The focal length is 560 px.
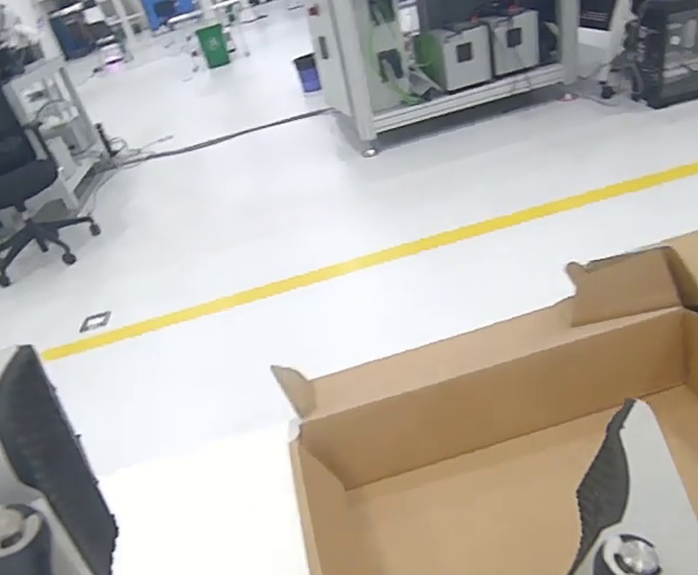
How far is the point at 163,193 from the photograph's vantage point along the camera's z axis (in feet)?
11.080

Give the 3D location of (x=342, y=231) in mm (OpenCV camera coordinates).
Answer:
(-28, -237, 2459)

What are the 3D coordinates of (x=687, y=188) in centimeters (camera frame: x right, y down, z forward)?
(127.0, -36.9, 216.1)

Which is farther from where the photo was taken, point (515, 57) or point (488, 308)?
point (515, 57)

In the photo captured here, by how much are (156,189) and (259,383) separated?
2182mm

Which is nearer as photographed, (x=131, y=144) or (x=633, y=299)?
(x=633, y=299)

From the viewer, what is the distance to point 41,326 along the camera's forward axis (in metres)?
2.351

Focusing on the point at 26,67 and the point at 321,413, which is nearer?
the point at 321,413

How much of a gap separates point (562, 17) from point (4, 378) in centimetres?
355.5

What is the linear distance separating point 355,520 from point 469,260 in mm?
1730

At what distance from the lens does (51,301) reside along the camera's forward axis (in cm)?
251.5

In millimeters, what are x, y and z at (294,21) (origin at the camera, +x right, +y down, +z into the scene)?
(-593, -2830, 6304)

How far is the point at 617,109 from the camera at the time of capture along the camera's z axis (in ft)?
9.640

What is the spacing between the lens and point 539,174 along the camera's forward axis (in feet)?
8.261

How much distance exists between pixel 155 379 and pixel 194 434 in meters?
0.367

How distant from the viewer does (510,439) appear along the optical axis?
429 millimetres

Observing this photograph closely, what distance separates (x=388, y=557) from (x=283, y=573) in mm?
82

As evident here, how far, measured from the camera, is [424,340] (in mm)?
1714

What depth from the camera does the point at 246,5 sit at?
6443 millimetres

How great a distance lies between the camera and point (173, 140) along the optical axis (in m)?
4.182

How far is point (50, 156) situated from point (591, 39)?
308.5 centimetres

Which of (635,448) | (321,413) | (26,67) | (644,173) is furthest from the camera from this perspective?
(26,67)

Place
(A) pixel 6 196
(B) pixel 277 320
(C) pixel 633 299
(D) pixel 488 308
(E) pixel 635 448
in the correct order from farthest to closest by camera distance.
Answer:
(A) pixel 6 196
(B) pixel 277 320
(D) pixel 488 308
(C) pixel 633 299
(E) pixel 635 448
